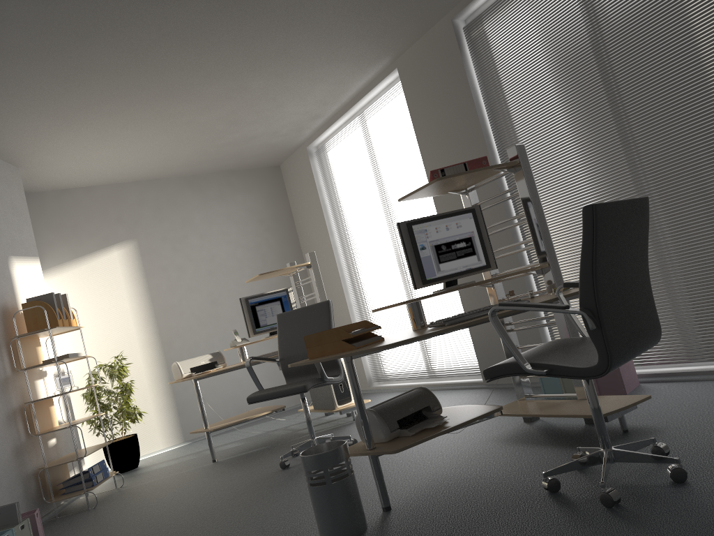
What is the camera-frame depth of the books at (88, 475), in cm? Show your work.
Edges: (64, 492), (108, 468)
True size across the view: about 39.3 cm
Size in pixels = sqrt((108 - 64)^2 + (492 - 468)^2) = 50 px
Focal length: about 620 px
Distance = focal length * true size / size in pixels = 620 * 39.3 / 50 = 487.3 cm
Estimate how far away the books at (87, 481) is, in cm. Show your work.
Edges: (63, 488), (109, 475)
True size across the view: about 37.8 cm
Size in pixels = sqrt((109 - 63)^2 + (488 - 475)^2) = 48 px
Distance = focal length * true size / size in pixels = 620 * 37.8 / 48 = 488.2 cm
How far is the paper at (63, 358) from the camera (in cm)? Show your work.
Edges: (42, 361), (84, 355)
True size across the view: about 34.5 cm
Size in pixels = sqrt((84 - 42)^2 + (361 - 355)^2) = 42 px
Distance = focal length * true size / size in pixels = 620 * 34.5 / 42 = 509.3 cm
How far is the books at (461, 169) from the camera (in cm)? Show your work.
Edges: (429, 176), (488, 160)
True size across the view: about 35.0 cm
Size in pixels = sqrt((488 - 429)^2 + (176 - 160)^2) = 61 px
Distance = focal length * true size / size in pixels = 620 * 35.0 / 61 = 355.7 cm
